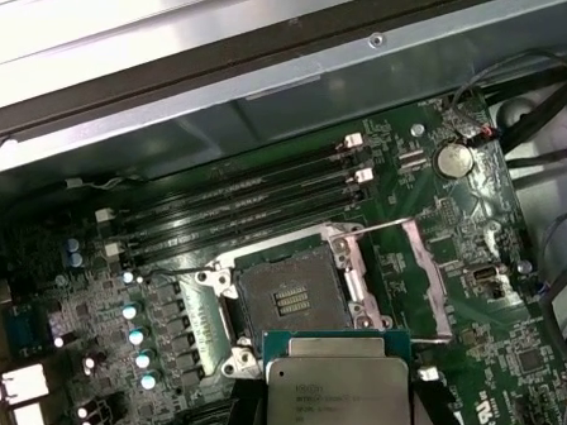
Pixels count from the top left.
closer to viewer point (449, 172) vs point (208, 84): point (208, 84)
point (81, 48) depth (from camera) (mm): 327
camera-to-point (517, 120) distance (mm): 303
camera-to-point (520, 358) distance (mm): 287
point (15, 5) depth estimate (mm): 331
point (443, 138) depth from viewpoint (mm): 291
